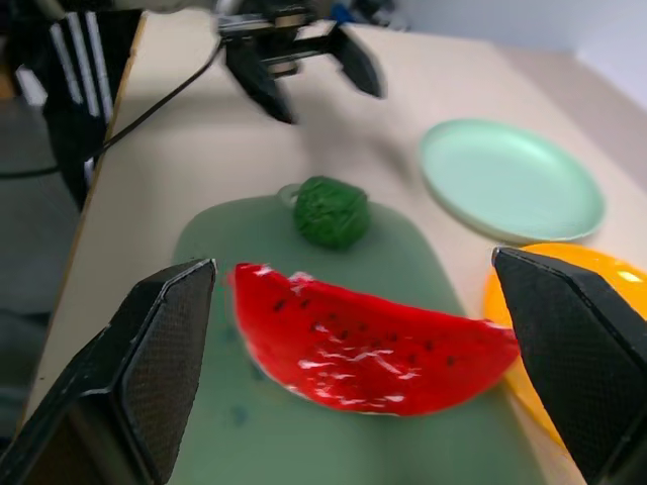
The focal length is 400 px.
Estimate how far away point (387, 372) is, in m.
0.21
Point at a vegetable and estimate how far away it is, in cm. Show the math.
Position in the image: (331, 210)
Endpoints: (295, 204), (368, 222)
Apparent size = √((368 - 295)² + (222 - 204)²) = 75 px
Real size ≈ 5.7 cm
Depth = focal length × real size / apparent size = 400 × 5.7 / 75 = 30.4 cm
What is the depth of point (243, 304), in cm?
19.6
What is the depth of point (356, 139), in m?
0.43
